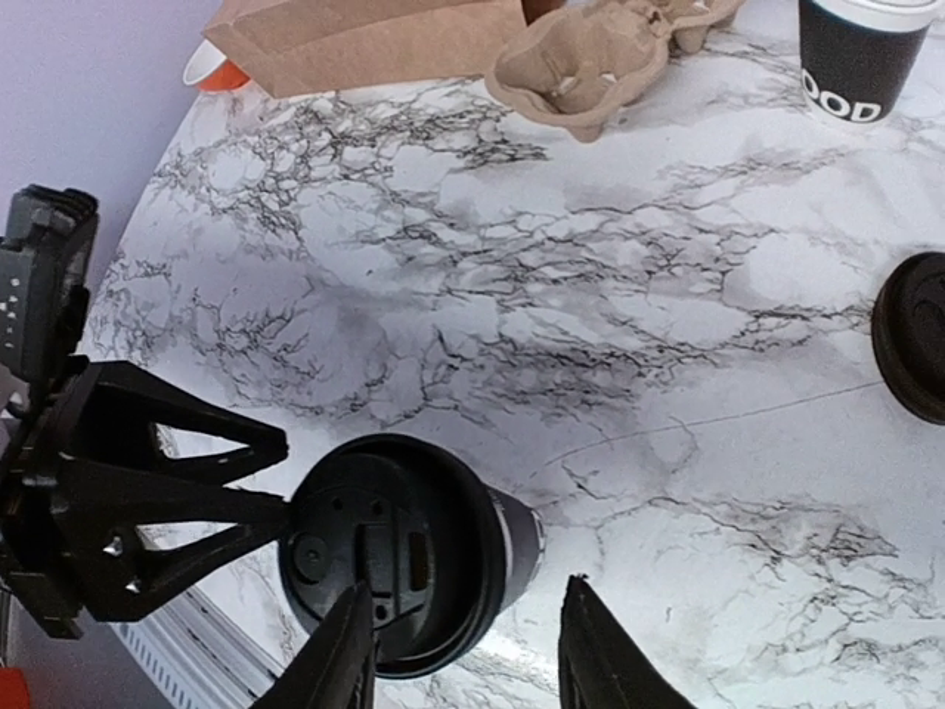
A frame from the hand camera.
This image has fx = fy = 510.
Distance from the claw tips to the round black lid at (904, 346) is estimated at 23 cm.
